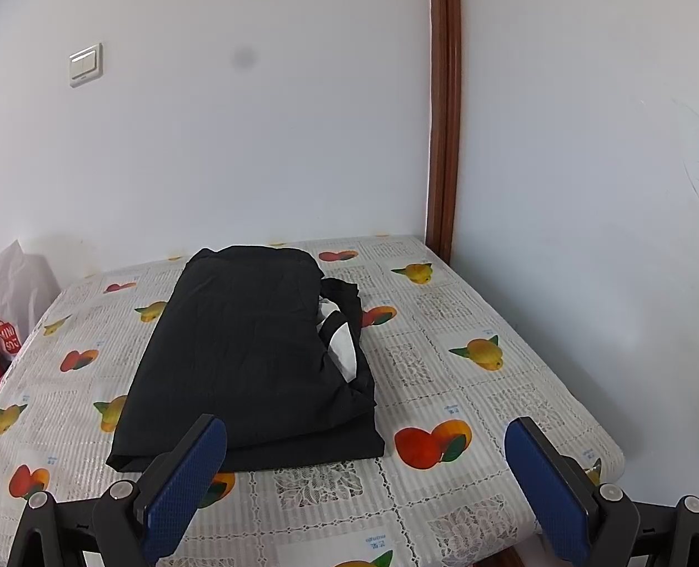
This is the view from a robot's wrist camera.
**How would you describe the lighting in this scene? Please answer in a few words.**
Bright, soft and fairly even.

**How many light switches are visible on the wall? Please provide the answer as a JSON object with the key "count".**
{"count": 1}

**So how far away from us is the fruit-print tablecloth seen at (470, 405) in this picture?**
35.4 cm

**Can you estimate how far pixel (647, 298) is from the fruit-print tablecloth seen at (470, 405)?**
26.1 cm

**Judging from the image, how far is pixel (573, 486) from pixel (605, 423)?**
44.4 cm

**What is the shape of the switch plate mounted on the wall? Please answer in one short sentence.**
The switch plate is roughly square.

